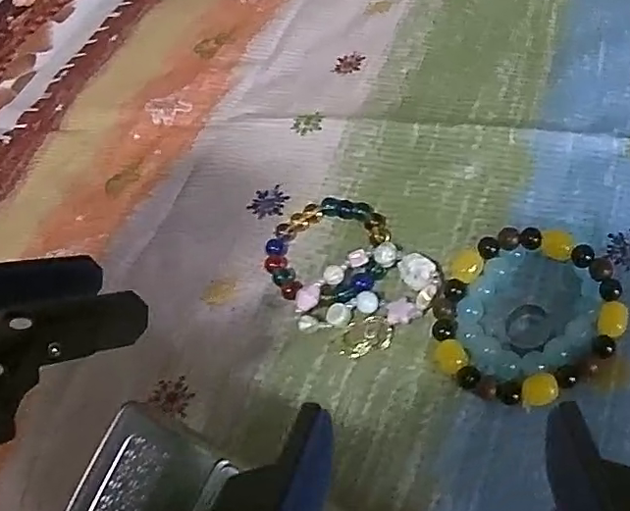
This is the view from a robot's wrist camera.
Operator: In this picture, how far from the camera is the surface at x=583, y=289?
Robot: Around 0.234 metres.
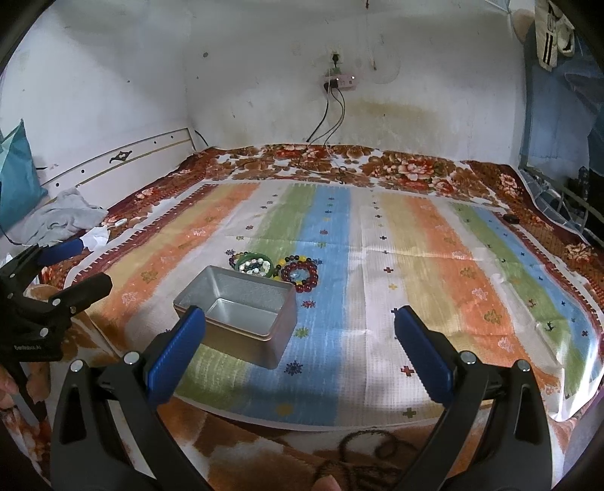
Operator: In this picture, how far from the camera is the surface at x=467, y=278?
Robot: Around 0.388 metres.
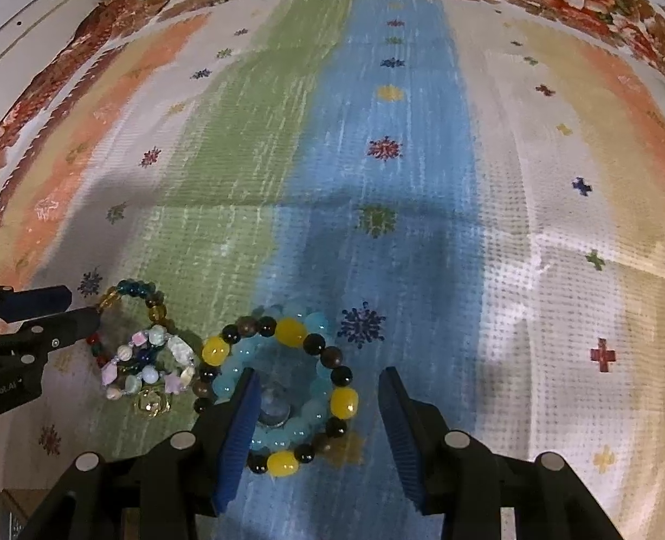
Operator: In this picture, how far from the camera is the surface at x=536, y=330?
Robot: Around 0.146 metres.
